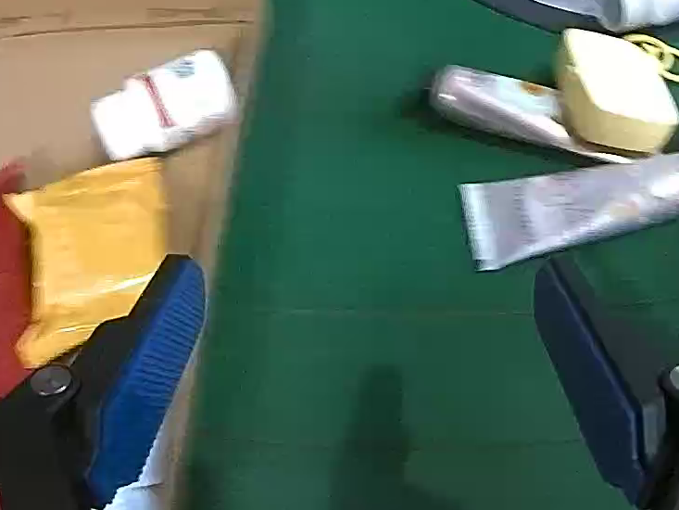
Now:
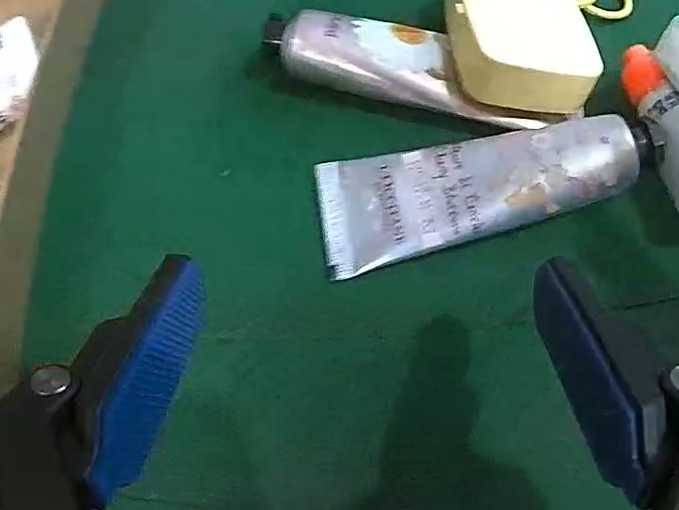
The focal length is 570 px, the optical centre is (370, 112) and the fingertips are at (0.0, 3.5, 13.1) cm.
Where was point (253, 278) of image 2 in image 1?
[411, 269]
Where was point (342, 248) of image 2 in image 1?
[485, 247]
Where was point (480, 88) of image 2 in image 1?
[587, 131]
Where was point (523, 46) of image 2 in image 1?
[622, 102]
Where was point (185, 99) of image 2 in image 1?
[347, 130]
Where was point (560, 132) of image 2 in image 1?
[647, 165]
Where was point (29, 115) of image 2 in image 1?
[226, 132]
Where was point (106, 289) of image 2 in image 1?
[284, 279]
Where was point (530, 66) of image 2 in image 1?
[626, 116]
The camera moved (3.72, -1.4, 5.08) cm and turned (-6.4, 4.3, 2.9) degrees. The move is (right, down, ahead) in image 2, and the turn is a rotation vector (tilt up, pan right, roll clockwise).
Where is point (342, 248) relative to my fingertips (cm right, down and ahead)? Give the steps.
Match in image 1: (485, 247)
Lens distortion: small
With the camera's turn undone = (485, 247) rotated by (6.4, -4.3, -2.9) degrees = (444, 175)
Disparity in x = 444 − 342 = 102 px
Pixels from centre = 444 − 370 = 74 px
Depth = (focal length × move right − pixels from centre × move ahead) ÷ disparity = (570 × 3.72 − 74 × 5.08) ÷ 102 = (2120.4 − 375.92) ÷ 102 = 1744.48 ÷ 102 = 17.1 cm
Right of the camera = (x − centre x) × depth ÷ focal length = (342 − 370) × 17.1 ÷ 570 = -0.8 cm
Down from the camera = (y − centre y) × depth ÷ focal length = (248 − 112) × 17.1 ÷ 570 = 4.1 cm
Offset = (right, down, depth) − fingertips = (-0.8, 4.1, 17.1) − (0.0, 3.5, 13.1) = (-0.8, 0.6, 4.0) cm
Would closing now pinch that exact spot? no
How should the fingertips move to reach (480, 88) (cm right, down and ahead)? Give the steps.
Match in image 1: (587, 131)
Lens distortion: too large to triangulate
Estimated depth ≈ 17.4 cm
Right of the camera = (x − centre x) × depth ÷ focal length = (480 − 370) × 17.4 ÷ 570 = 3.4 cm
Down from the camera = (y − centre y) × depth ÷ focal length = (88 − 112) × 17.4 ÷ 570 = -0.7 cm
Offset = (right, down, depth) − fingertips = (3.4, -0.7, 17.4) − (0.0, 3.5, 13.1) = (3.4, -4.2, 4.3) cm
Would closing now pinch that exact spot? no
